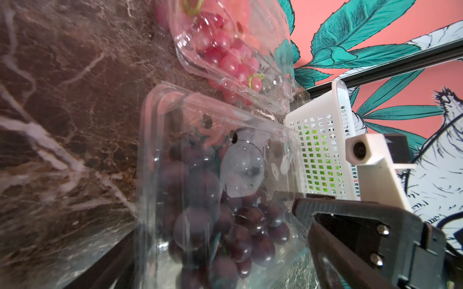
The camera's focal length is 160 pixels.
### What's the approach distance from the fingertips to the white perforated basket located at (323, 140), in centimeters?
18.9 cm

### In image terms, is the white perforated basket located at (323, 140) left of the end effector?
No

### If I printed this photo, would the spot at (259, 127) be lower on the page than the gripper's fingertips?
No

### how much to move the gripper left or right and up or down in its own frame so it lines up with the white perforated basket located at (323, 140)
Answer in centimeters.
16.7 cm to the right, 3.9 cm down

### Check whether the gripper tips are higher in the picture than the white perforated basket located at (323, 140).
No

